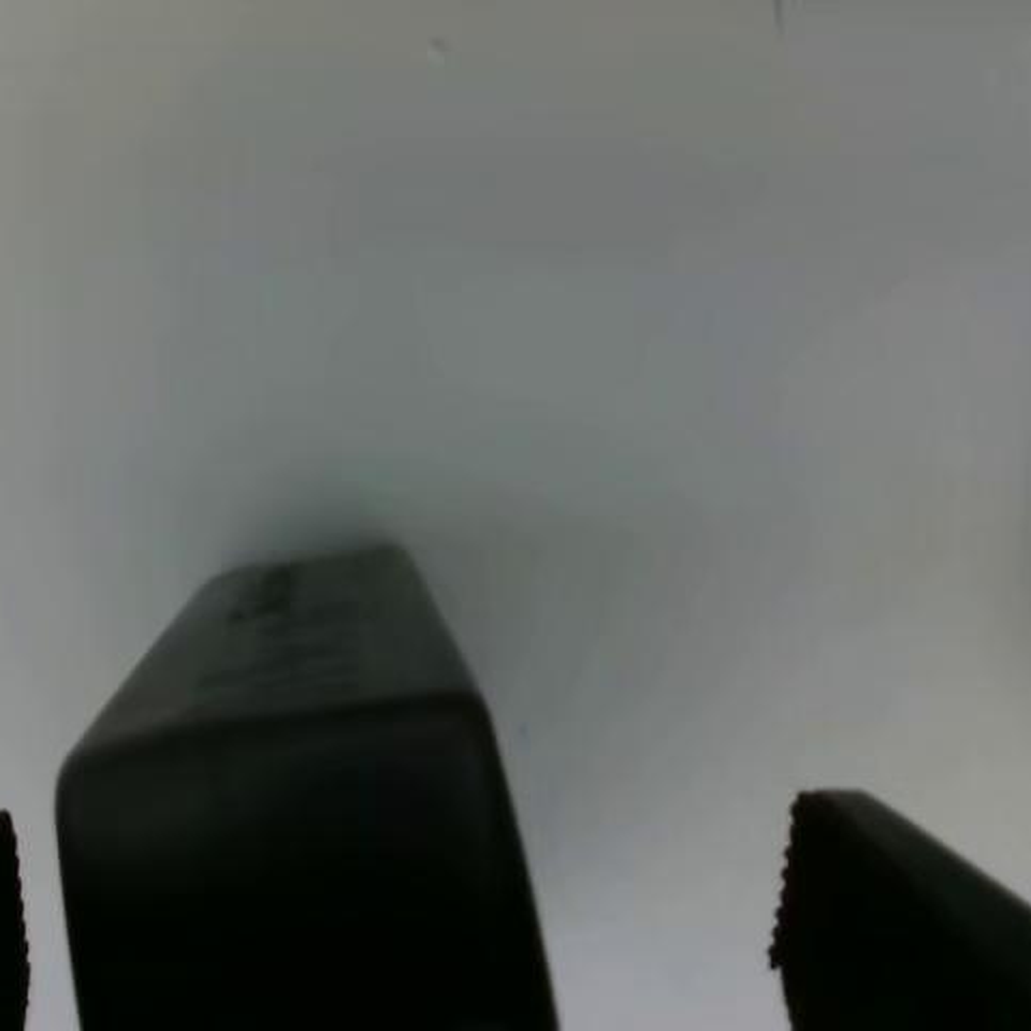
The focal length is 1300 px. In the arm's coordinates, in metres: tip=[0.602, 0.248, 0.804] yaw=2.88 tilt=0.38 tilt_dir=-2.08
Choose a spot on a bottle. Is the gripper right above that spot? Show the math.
Bottle: at (297, 797)
Going straight down, the gripper lands at: (406, 840)
Gap right in the image ~ -0.011 m
Gap up in the image ~ 0.010 m
Image right, in the arm's axes = (cos(yaw), sin(yaw)) = (cos(2.88), sin(2.88)) = (-0.966, 0.259)
Image up, in the arm's axes = (-sin(yaw), cos(yaw)) = (-0.259, -0.966)
Move = gap right * image right + gap up * image up = -0.011 * (-0.966, 0.259) + 0.010 * (-0.259, -0.966) = (0.008, -0.013) m
Target = tip + move = (0.602, 0.248) + (0.008, -0.013) = (0.610, 0.235) m
Distance to move = sqrt(0.008**2 + (-0.013)**2) = 0.015 m
Lined up (within 0.02 m)? 0.015 < 0.02, so yes
